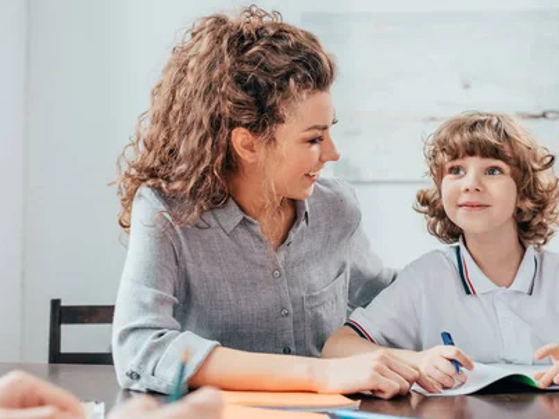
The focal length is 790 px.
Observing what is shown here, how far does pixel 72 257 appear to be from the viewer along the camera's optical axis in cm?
382

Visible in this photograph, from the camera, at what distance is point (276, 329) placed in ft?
4.45

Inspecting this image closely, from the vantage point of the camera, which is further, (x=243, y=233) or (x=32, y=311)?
(x=32, y=311)

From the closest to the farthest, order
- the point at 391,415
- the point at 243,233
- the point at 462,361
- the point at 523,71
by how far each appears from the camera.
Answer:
the point at 391,415 < the point at 462,361 < the point at 243,233 < the point at 523,71

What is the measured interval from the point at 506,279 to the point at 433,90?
92.5 inches

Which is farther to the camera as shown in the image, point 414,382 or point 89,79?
point 89,79

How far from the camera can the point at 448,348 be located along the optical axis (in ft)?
3.60

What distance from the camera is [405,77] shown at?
3.78 metres

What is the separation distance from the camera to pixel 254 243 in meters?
1.37

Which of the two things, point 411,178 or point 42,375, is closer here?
point 42,375

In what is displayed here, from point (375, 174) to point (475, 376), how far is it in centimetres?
271

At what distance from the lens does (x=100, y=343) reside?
3.79 m

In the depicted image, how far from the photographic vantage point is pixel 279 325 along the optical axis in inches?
53.4

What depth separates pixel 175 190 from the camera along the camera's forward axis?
4.37ft

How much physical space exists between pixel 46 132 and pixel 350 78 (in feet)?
4.86

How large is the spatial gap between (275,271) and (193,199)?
0.61 ft

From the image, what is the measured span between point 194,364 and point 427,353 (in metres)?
0.34

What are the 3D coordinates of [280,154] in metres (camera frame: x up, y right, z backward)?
(0.09, 0.00, -1.35)

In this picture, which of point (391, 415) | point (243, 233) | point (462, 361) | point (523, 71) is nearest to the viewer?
point (391, 415)

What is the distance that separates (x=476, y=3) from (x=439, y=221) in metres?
2.33

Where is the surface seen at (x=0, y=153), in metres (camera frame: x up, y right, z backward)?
(0.25, -1.24, -3.60)

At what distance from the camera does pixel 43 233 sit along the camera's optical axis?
3836 mm

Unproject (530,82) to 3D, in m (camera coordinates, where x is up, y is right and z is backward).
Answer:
(0.60, 1.19, -3.70)
